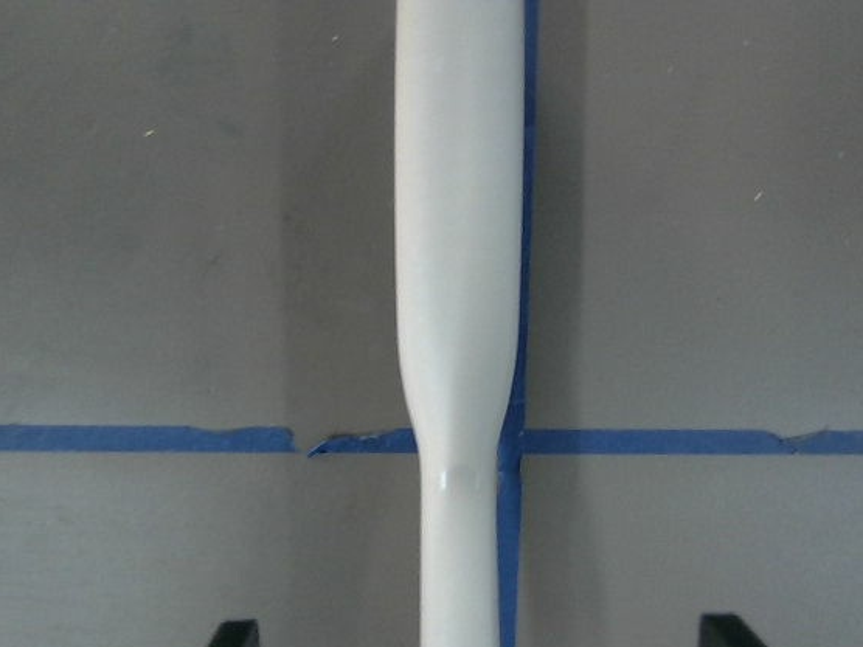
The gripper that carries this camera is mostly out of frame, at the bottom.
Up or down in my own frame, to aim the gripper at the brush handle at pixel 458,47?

up

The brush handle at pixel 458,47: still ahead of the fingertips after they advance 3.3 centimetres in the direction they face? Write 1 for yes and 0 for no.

1

